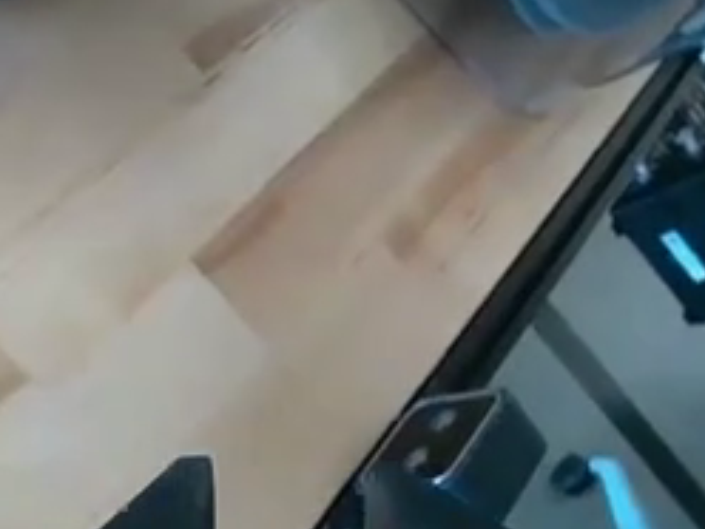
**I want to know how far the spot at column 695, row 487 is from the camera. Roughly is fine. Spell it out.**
Seventy-two inches

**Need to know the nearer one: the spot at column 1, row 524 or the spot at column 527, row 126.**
The spot at column 1, row 524

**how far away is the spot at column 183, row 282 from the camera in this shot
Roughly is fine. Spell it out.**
Twelve inches

